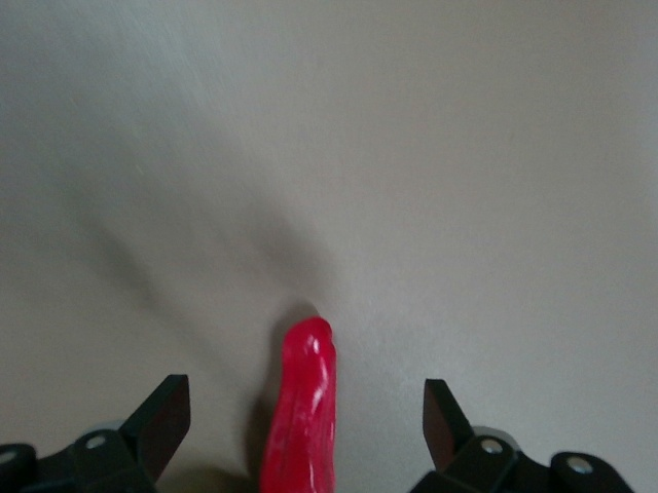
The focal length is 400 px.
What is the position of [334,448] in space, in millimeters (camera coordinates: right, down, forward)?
(1, 117, 235)

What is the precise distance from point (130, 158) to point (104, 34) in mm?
59

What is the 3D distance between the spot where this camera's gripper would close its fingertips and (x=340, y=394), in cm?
7.3

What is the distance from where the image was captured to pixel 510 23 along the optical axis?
0.741 ft

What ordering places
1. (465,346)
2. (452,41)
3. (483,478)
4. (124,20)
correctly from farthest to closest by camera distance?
(465,346) → (452,41) → (124,20) → (483,478)

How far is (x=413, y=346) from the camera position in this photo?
9.30 inches

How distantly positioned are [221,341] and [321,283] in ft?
0.205

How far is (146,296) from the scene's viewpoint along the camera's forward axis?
206 millimetres

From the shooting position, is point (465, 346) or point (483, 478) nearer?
point (483, 478)

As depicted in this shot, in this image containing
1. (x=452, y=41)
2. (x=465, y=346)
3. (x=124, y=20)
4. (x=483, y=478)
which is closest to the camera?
(x=483, y=478)

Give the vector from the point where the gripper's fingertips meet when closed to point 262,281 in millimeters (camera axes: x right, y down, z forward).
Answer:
(-27, -45, 52)

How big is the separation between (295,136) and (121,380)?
158 mm

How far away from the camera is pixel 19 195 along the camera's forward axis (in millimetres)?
190

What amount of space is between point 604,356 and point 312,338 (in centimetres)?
20.1

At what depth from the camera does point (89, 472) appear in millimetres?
93

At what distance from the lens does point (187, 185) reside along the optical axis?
203 millimetres

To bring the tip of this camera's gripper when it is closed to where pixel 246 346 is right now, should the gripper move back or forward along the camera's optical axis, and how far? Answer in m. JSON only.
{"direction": "forward", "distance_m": 0.054}

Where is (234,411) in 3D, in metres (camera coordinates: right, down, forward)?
(-0.054, 0.090, 0.222)

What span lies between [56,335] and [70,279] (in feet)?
0.096

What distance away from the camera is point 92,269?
19.9 cm

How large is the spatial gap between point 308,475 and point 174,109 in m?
0.196

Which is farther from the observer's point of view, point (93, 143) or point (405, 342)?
point (405, 342)

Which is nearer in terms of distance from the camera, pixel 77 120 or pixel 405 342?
pixel 77 120

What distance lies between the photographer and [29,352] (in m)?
0.198

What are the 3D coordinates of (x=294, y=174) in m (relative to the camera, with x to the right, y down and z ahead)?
(-0.020, -0.041, 0.213)

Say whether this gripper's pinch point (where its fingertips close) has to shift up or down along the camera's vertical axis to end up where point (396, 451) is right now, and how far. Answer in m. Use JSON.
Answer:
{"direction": "down", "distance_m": 0.060}

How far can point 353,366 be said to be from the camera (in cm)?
23.1
